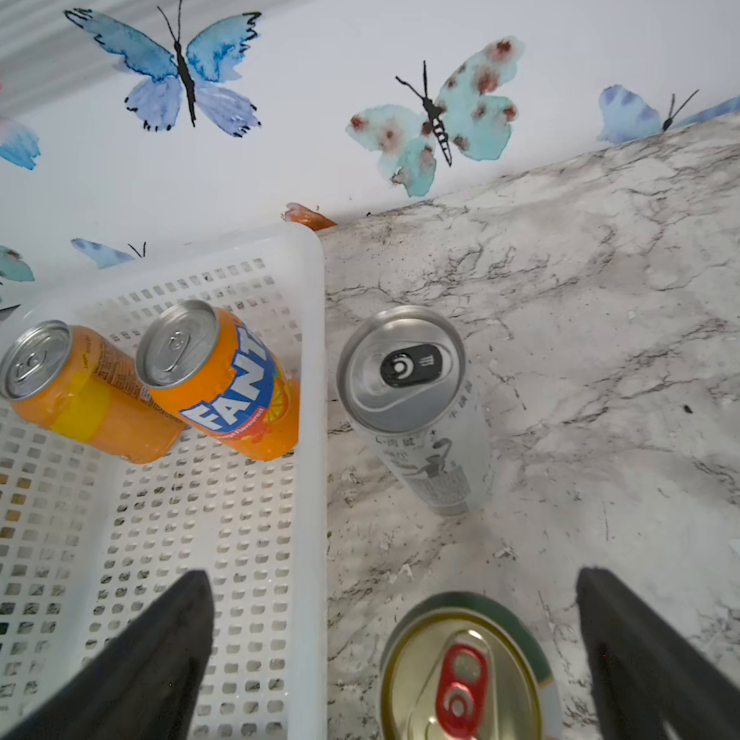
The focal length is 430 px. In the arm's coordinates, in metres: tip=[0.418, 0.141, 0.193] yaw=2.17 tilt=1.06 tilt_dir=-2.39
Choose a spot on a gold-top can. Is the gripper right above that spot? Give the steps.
Gold-top can: pixel (460, 676)
Spot straight below the gripper: (438, 620)
Error right in the picture: about 0.007 m
Error up in the picture: about -0.016 m
Picture right, in the arm's axes = (cos(yaw), sin(yaw)) = (cos(2.17), sin(2.17)) = (-0.564, 0.826)
Picture up, in the arm's axes = (-sin(yaw), cos(yaw)) = (-0.826, -0.564)
Move = error right * picture right + error up * picture up = 0.007 * (-0.564, 0.826) + (-0.016) * (-0.826, -0.564) = (0.009, 0.015) m
New position = tip + move = (0.418, 0.141) + (0.009, 0.015) = (0.427, 0.156) m
Length of the move = sqrt(0.009^2 + 0.015^2) = 0.017 m
Lined up (within 0.02 m)? 0.017 < 0.02, so yes
